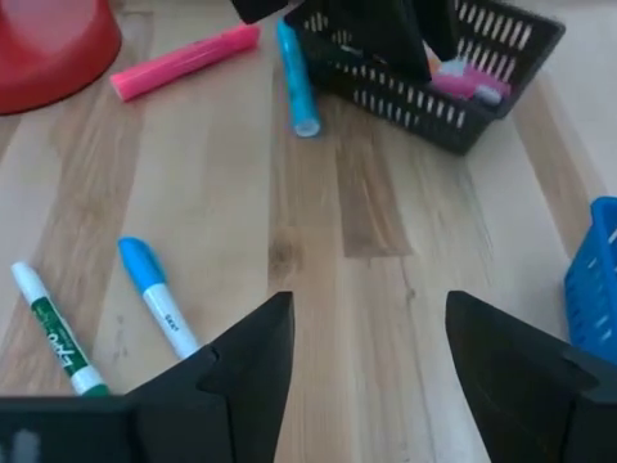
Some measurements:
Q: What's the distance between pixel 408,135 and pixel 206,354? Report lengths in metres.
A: They're about 0.249 m apart.
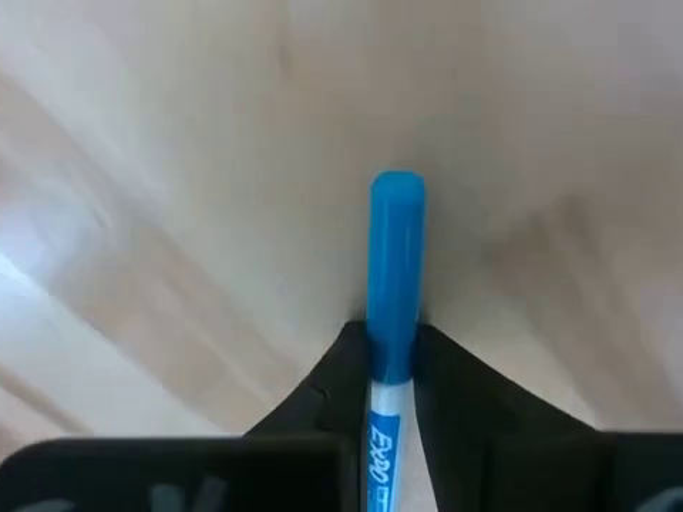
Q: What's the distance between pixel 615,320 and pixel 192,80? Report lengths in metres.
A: They're about 0.103 m apart.
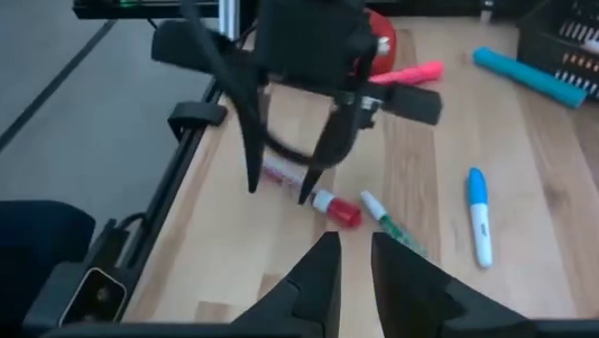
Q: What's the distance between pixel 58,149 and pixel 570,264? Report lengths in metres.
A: They're about 1.914 m apart.
